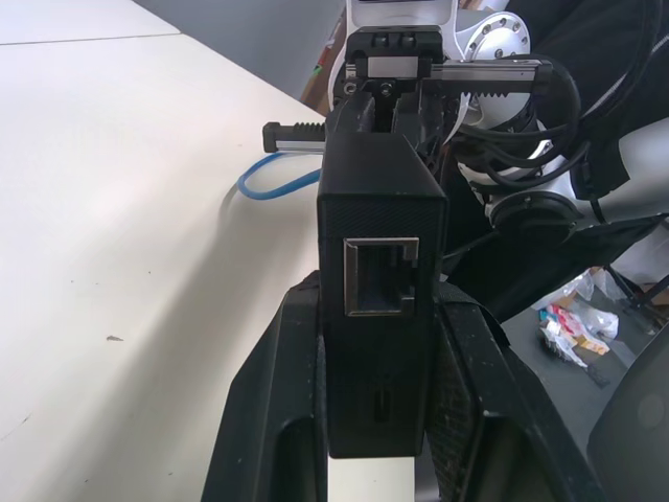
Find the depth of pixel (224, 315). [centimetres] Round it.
Pixel (224, 315) appears at a camera distance of 24 centimetres.
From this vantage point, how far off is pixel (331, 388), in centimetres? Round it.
Pixel (331, 388) appears at a camera distance of 8 centimetres.
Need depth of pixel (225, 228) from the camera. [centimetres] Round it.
The camera is separated from pixel (225, 228) by 29 centimetres.
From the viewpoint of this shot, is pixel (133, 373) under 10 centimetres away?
no
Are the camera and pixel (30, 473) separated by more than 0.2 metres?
no
